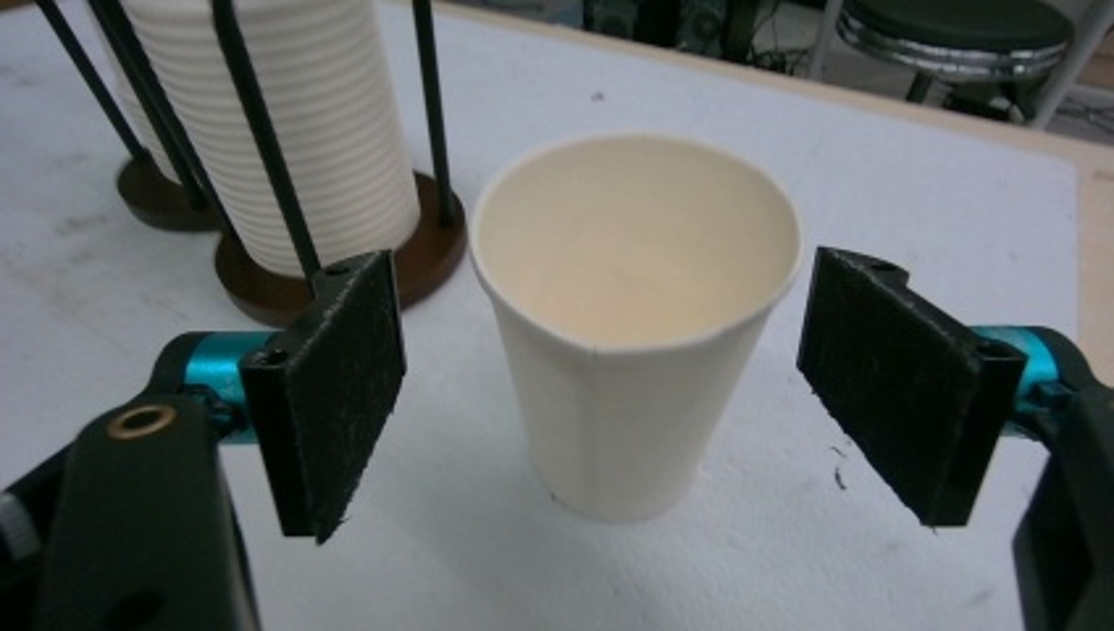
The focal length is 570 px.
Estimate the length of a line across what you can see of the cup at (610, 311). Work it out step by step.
Real size ≈ 6.6 cm
Edge pixels: (470, 242), (739, 375)
Size in the image = √((739 − 470)² + (375 − 242)²) = 300 px
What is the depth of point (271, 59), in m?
0.172
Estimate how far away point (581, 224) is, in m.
0.153
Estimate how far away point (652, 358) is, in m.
0.108
